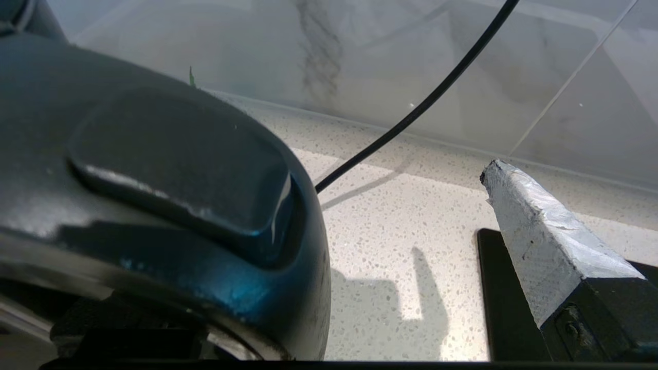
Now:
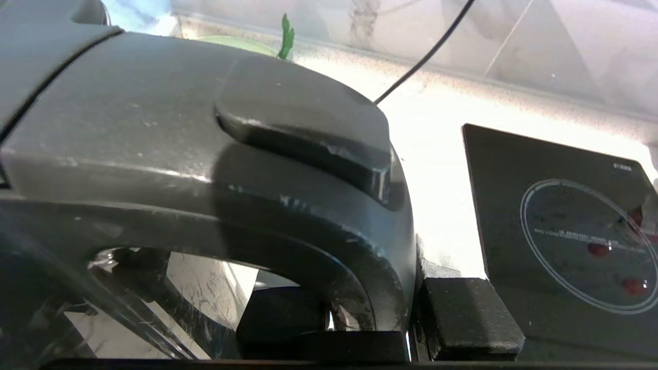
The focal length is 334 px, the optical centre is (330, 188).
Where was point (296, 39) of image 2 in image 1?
[224, 96]
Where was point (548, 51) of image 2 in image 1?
[619, 124]
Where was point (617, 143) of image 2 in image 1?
out of view
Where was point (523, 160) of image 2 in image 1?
hidden
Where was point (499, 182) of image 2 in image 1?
[537, 337]
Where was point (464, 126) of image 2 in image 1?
[480, 233]
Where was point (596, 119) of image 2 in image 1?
out of view
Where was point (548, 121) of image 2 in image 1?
[611, 218]
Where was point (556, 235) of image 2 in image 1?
out of view
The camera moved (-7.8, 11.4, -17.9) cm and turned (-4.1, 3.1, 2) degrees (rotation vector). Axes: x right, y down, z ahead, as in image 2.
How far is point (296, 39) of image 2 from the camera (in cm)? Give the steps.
Match in image 1: (224, 96)
Lens distortion: small
Without the rotation = (224, 96) rotated by (4.1, -3.1, -2) degrees = (197, 72)
Disparity in x = 197 - 296 = -99 px
Pixels from centre = 197 - 330 = -133 px
Depth = (focal length × move right - pixels from centre × move ahead) / disparity = (334 × (-7.8) - (-133) × (-17.9)) / (-99) = (-2605.2 - 2380.7) / (-99) = -4985.9 / (-99) = 50.4 cm
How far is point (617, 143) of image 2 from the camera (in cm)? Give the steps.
Match in image 1: out of view, so can't triangulate
Depth ≈ 57.2 cm
